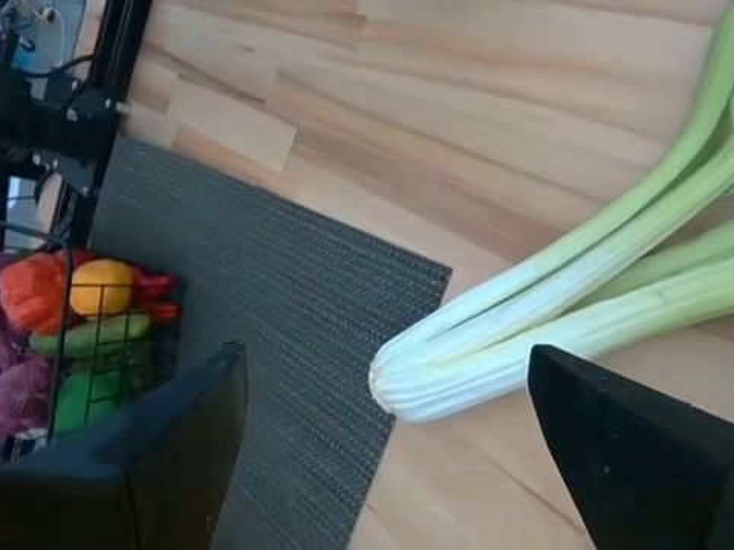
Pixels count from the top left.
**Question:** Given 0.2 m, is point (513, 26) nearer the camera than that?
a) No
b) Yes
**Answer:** a

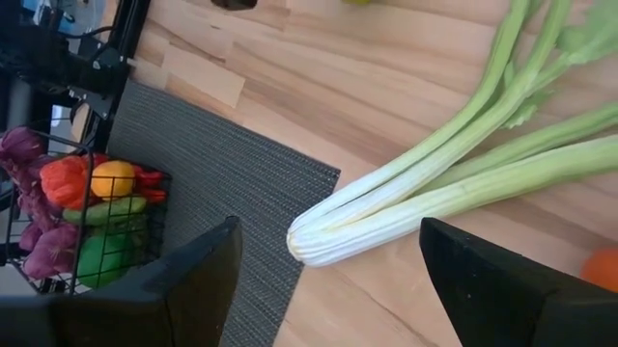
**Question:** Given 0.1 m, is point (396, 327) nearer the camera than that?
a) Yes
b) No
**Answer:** b

